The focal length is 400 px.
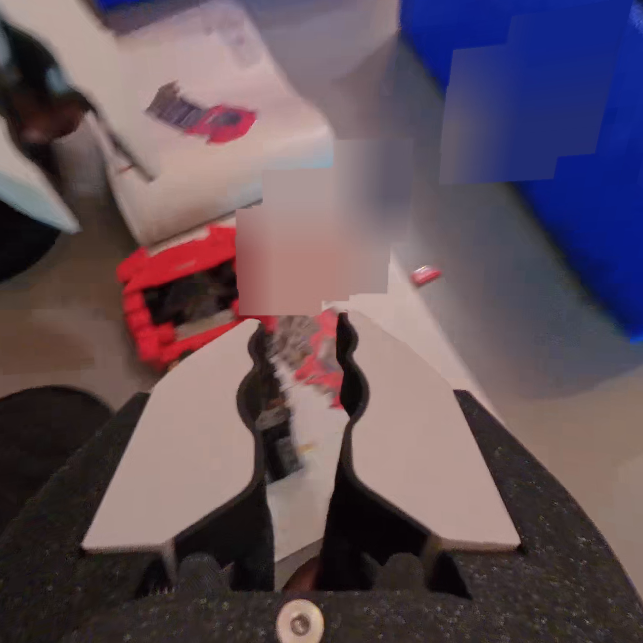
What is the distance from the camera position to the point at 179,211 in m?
0.229

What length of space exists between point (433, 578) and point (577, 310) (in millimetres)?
200

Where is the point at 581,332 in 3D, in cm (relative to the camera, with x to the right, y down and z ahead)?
(13.5, 0.8, 21.3)

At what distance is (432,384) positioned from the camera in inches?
3.77

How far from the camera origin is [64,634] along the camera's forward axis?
0.048 m

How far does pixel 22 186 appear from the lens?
0.520 ft

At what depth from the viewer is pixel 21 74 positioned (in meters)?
0.195

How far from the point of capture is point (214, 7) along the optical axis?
1.057ft

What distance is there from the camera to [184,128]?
0.256m

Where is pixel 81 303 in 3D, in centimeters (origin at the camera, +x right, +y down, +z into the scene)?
(-13.9, -0.8, 22.5)

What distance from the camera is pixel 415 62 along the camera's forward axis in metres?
0.294

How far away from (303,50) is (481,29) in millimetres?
132

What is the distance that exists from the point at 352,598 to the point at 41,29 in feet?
0.705

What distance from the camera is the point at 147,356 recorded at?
18.4 cm

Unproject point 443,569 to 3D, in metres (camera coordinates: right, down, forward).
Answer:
(0.019, 0.039, 0.060)
